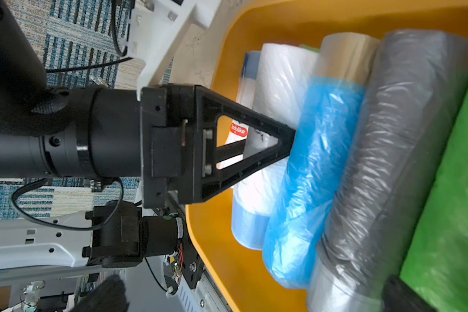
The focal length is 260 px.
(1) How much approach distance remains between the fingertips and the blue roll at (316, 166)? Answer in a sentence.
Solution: For the fingertips to be even with the blue roll at (316, 166), the arm must advance 77 millimetres.
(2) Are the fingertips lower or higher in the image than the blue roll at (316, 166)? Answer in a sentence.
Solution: The fingertips are lower in the image.
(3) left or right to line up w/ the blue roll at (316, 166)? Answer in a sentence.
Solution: To reach the blue roll at (316, 166), the hand has to go right.
